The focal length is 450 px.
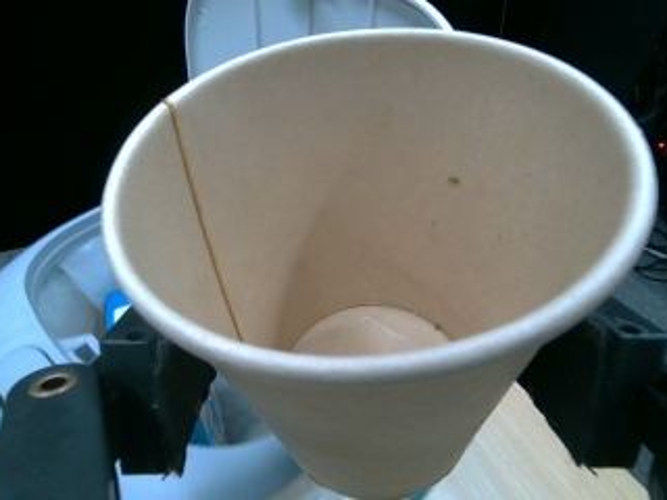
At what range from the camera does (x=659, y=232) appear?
1783 millimetres

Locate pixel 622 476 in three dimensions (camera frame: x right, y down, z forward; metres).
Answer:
(0.256, 0.201, 0.406)

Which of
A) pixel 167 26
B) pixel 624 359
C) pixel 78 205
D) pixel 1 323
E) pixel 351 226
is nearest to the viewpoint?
pixel 624 359

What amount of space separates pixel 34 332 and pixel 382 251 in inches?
5.77

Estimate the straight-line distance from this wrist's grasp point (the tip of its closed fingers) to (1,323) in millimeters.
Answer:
161

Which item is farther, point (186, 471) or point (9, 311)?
point (9, 311)

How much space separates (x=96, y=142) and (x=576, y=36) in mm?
1469

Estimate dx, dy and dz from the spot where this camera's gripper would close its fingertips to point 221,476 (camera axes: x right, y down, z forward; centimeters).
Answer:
(-4.2, 6.7, 3.3)

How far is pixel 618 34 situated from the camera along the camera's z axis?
126.0 cm

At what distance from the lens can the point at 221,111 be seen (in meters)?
0.082

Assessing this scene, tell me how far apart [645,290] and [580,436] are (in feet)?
5.923

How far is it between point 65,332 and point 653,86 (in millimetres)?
1999

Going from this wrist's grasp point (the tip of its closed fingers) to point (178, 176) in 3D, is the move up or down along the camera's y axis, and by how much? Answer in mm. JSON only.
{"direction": "up", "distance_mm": 19}

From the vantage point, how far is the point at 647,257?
169.3cm

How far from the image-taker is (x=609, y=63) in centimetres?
130.2

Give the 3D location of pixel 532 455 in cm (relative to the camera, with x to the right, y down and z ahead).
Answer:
(18.2, 18.8, 41.7)

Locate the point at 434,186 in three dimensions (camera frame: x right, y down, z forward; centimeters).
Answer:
(2.2, -1.4, 10.0)

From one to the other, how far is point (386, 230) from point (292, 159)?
3.6 cm

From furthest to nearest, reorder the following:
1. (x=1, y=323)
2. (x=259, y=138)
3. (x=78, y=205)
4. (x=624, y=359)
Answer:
(x=78, y=205) → (x=1, y=323) → (x=259, y=138) → (x=624, y=359)

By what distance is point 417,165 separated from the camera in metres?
0.099

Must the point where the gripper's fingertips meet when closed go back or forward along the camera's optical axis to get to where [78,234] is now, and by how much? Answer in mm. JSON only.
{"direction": "forward", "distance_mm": 132}

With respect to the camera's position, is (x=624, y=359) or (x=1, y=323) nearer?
(x=624, y=359)

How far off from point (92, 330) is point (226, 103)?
22.9cm

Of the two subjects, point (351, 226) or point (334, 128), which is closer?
point (334, 128)

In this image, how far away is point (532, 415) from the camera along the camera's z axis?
1.466ft

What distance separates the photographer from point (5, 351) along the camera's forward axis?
0.172 meters

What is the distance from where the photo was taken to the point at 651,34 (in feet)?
3.891
